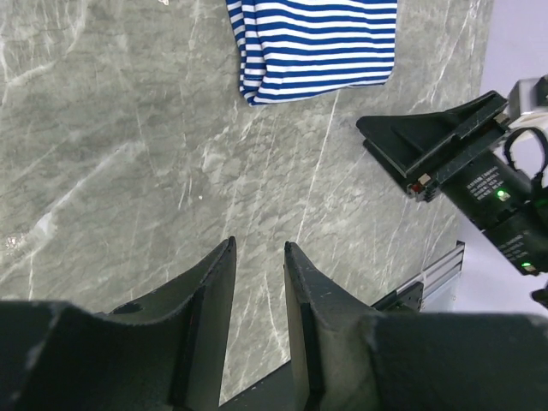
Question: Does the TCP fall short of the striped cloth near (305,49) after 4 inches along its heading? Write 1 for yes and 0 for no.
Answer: 1

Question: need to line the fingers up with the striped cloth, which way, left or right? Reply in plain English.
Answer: Pretty sure it's right.

